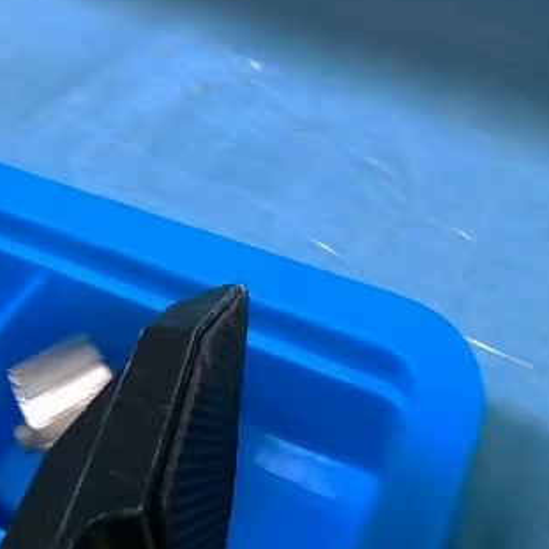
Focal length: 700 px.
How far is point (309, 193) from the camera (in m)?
0.234
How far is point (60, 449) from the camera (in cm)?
6.7
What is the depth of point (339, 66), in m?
0.281
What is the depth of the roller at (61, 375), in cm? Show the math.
True size ~ 2.1 cm
Opposite edges: (21, 416), (92, 345)
Apparent size = sqrt((92 - 21)**2 + (416 - 345)**2) = 100 px
Distance from the camera = focal length * true size / apparent size = 700 * 2.1 / 100 = 14.7 cm
